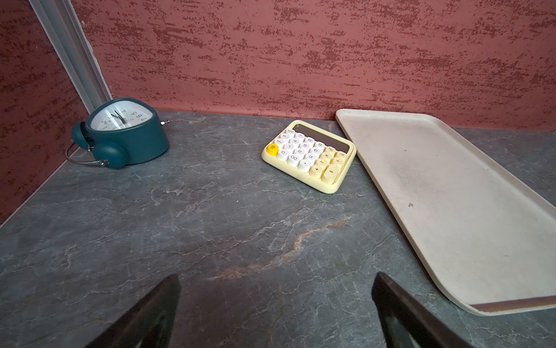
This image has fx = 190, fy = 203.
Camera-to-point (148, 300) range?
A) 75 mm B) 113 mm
A
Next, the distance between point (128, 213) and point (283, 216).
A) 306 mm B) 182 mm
B
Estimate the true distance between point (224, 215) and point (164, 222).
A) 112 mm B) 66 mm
B
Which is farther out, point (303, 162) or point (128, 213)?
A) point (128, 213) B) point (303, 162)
B
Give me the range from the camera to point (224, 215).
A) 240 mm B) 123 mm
A
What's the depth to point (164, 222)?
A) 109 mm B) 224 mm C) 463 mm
B
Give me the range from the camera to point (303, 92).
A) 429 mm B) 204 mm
A
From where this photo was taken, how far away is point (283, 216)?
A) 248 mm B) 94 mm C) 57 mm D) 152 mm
A
